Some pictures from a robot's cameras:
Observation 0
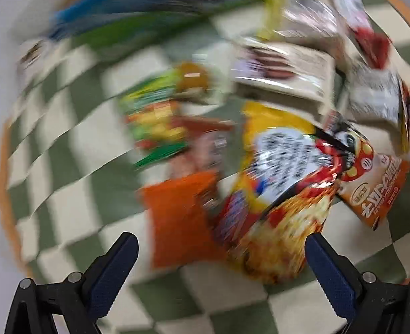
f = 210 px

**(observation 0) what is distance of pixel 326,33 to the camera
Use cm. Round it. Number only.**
15

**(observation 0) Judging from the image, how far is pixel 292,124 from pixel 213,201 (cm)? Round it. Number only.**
10

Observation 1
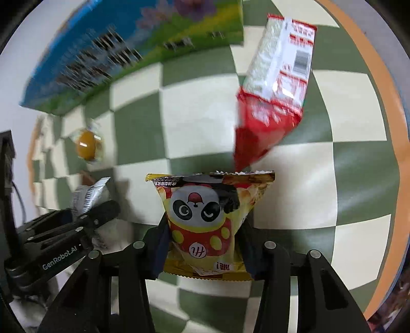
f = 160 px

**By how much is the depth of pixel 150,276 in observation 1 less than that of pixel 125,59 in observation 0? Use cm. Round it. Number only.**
15

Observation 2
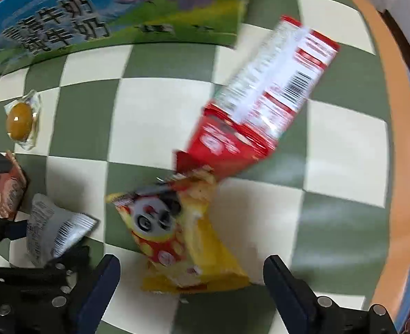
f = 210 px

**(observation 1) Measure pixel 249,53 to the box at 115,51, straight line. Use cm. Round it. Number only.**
15

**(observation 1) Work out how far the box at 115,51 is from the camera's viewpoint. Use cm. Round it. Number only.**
11

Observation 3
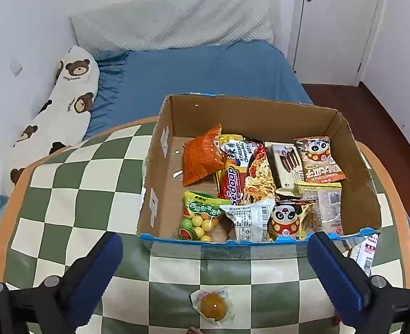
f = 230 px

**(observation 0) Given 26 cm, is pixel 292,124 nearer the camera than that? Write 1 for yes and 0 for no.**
1

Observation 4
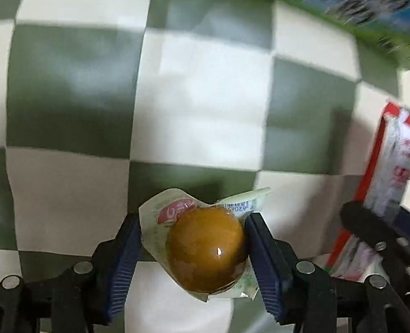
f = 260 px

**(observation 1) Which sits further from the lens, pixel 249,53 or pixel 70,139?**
pixel 70,139

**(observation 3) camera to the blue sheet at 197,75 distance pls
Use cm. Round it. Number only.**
124

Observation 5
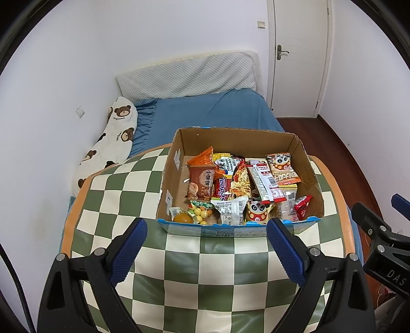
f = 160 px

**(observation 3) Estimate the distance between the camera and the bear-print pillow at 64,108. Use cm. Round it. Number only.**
104

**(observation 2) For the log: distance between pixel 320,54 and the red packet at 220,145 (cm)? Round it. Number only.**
14

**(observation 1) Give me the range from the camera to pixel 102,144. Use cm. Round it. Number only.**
22

